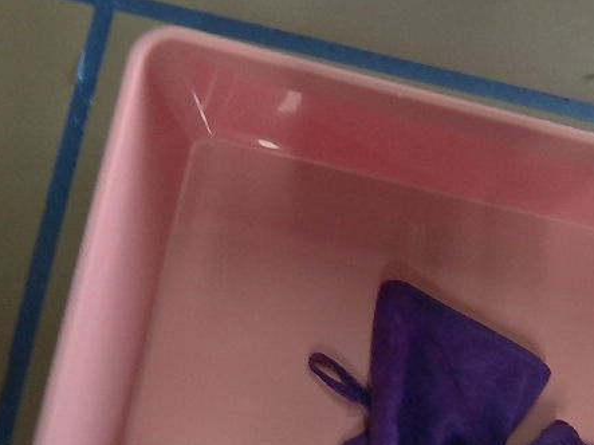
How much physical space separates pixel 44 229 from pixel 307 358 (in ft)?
0.465

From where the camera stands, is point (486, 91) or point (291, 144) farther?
point (486, 91)

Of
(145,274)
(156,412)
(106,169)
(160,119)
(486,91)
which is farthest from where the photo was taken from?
(486,91)

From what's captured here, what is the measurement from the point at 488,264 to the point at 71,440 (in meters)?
0.208

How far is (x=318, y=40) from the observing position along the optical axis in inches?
12.86

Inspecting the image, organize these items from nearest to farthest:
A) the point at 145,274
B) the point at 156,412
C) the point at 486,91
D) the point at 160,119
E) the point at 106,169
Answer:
the point at 106,169 → the point at 160,119 → the point at 145,274 → the point at 156,412 → the point at 486,91

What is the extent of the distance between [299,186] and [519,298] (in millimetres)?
127

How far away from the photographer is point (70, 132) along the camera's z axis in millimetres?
314

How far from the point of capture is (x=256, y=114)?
274 millimetres

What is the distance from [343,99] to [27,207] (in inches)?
6.73

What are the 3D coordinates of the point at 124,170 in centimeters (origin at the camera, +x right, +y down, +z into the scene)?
(-5.9, -1.8, 21.8)

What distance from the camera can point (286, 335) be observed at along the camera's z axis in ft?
1.001

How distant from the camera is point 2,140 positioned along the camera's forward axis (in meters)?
0.312

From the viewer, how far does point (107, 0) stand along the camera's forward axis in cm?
32.3

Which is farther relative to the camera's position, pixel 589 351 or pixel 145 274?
pixel 589 351

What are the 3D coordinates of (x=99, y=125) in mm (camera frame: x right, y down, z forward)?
(-97, -48, 316)

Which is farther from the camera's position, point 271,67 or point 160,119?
point 160,119

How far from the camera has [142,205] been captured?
0.252 m

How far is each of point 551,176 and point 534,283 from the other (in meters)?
0.076

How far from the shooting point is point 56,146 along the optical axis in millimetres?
313

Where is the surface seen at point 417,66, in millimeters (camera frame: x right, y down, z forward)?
(64, -83, 328)

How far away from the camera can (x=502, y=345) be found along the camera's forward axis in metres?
0.303

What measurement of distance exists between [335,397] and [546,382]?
4.18 inches
